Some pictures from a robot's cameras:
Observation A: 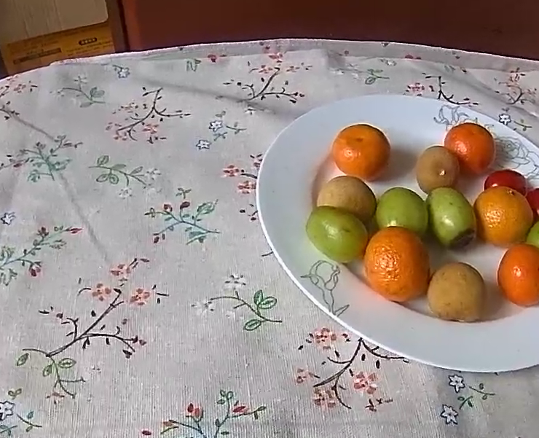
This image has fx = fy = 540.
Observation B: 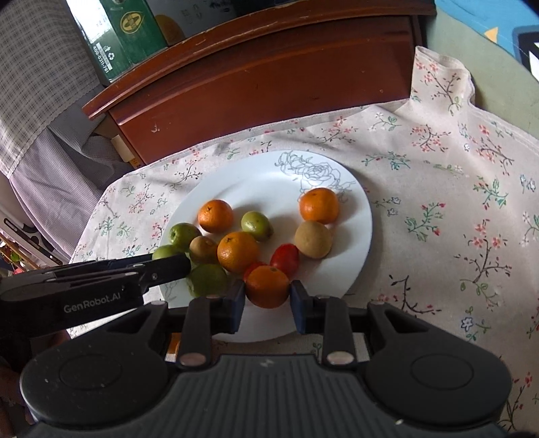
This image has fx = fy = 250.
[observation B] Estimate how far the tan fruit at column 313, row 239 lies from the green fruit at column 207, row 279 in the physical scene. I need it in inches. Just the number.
3.3

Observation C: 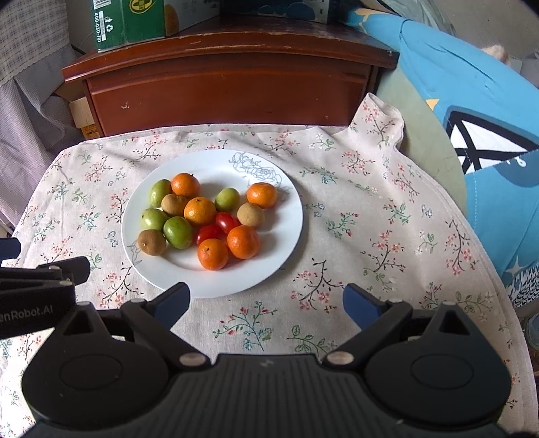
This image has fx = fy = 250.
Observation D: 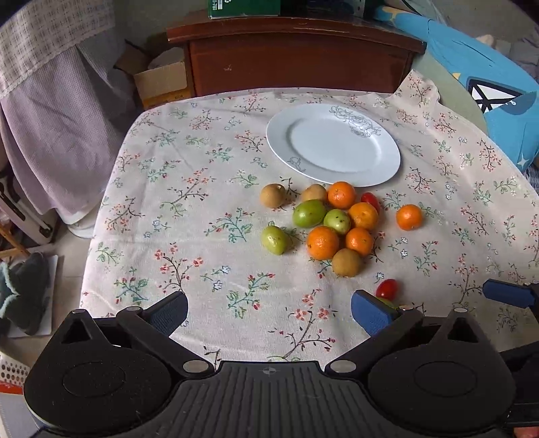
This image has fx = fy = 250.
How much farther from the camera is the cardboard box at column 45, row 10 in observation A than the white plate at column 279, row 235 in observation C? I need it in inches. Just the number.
8.3

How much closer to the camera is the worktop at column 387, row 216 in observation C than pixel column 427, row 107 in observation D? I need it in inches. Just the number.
4.3

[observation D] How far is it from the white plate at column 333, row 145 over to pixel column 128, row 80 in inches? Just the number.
19.1

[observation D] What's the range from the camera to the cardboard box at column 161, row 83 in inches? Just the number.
19.0

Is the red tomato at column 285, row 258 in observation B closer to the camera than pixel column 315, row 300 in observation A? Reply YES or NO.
YES

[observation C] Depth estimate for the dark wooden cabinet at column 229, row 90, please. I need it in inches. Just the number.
12.5

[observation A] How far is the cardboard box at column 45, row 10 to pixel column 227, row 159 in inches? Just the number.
11.3

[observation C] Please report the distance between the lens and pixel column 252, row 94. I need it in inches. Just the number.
12.8

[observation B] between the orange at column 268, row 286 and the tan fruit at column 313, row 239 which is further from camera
tan fruit

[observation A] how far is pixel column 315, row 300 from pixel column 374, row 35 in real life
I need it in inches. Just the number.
9.9

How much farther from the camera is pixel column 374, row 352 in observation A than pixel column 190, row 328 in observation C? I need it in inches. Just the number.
1.3

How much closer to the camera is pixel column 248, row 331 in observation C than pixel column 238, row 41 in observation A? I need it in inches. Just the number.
7.6

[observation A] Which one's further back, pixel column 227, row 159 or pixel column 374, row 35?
pixel column 374, row 35

